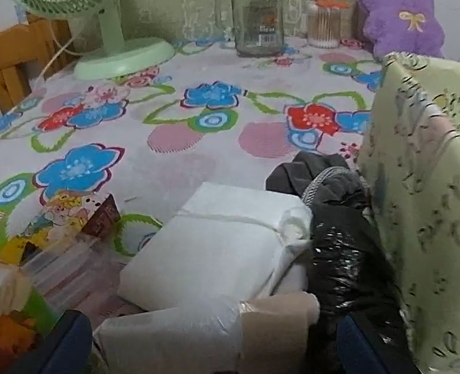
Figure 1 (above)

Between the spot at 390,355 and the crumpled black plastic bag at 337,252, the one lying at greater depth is the crumpled black plastic bag at 337,252.
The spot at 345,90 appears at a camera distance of 15.4 in.
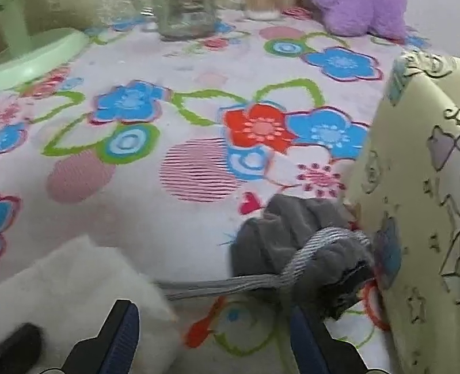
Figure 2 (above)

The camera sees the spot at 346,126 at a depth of 10.1 in.
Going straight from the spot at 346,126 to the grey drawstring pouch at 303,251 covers 6.0 in.
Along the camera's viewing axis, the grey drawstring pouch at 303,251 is 5.4 in out.
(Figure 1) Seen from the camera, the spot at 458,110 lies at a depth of 7.5 in.
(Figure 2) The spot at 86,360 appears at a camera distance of 3.1 in.
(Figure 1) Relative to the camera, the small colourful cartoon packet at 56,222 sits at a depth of 7.9 in.
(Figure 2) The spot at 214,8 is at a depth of 15.8 in.
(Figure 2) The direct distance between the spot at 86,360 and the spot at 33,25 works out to 23.6 in.
